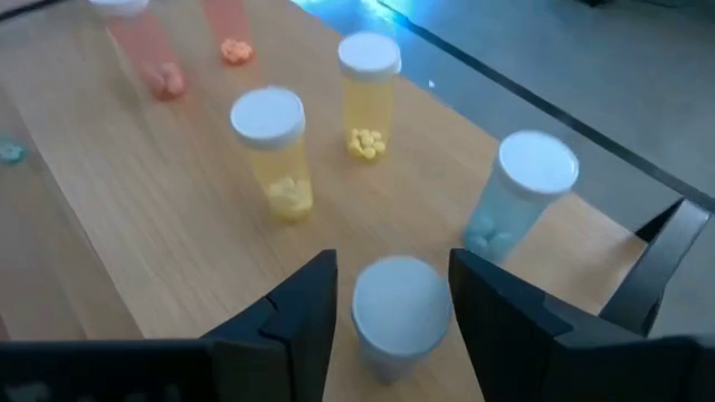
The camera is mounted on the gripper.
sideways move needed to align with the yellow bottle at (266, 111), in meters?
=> Left: 0.046 m
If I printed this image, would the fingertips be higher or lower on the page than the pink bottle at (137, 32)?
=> Lower
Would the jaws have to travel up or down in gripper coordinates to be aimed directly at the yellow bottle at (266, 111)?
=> Up
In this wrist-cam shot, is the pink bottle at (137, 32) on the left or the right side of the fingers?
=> Left
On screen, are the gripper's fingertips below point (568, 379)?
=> No
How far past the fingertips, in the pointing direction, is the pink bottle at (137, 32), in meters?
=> 0.109 m
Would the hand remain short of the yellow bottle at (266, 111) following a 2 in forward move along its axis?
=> No
